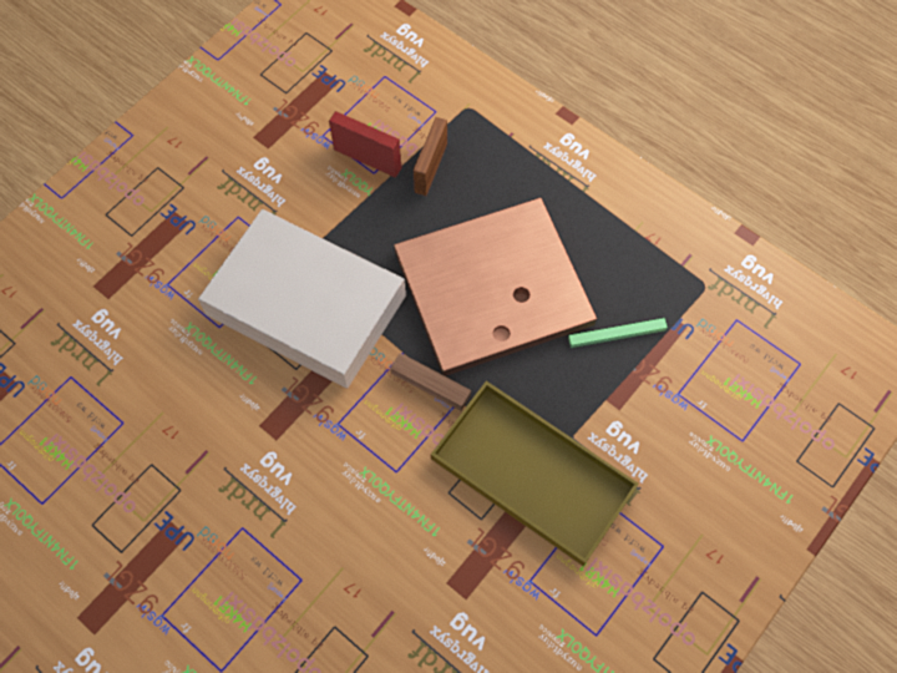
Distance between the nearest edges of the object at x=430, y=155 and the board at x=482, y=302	5.1 cm
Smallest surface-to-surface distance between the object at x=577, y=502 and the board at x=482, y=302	2.4 cm
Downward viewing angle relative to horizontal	66 degrees
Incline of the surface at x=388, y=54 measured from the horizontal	0 degrees
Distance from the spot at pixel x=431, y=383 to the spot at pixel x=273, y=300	17.1 cm
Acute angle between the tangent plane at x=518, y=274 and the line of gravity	90 degrees
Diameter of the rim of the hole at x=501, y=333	1.7 cm
